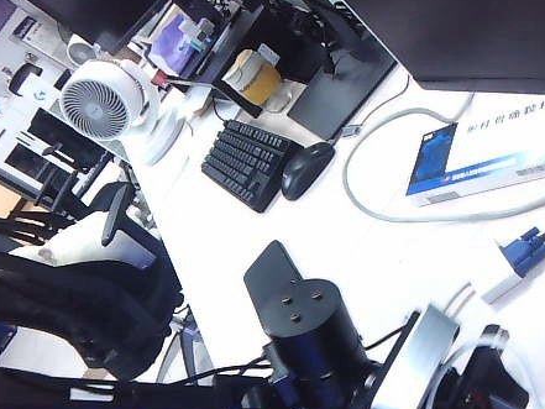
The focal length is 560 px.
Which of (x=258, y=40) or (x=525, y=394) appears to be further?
(x=258, y=40)

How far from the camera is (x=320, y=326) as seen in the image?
37.2 centimetres

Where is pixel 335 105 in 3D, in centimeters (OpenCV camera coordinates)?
(10.7, -16.7, 95.1)

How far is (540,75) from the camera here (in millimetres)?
310

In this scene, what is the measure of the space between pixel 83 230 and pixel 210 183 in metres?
0.913

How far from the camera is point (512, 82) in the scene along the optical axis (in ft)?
1.108

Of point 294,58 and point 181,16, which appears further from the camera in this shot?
point 181,16

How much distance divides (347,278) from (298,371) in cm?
29.5

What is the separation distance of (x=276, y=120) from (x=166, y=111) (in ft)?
1.998

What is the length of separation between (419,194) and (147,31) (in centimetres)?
109.8

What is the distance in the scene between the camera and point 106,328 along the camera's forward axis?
1.919 metres

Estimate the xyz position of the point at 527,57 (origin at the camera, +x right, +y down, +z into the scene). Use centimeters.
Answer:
(13.9, -8.1, 30.3)

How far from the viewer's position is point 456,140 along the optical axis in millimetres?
625

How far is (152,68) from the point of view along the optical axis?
5.003 feet

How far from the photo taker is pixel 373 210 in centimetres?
71.4

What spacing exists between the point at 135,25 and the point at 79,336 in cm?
105.2

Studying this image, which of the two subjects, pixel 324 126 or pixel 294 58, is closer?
pixel 324 126

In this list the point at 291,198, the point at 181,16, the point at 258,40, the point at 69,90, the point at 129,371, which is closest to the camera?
the point at 291,198

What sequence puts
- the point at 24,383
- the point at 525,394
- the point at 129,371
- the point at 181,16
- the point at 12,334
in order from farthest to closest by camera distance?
the point at 12,334 → the point at 129,371 → the point at 181,16 → the point at 24,383 → the point at 525,394

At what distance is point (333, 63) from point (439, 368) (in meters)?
0.795

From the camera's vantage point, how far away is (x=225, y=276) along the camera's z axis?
940 millimetres

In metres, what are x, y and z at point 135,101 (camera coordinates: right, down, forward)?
(-0.380, -0.285, 1.620)

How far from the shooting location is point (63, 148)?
4.163 meters
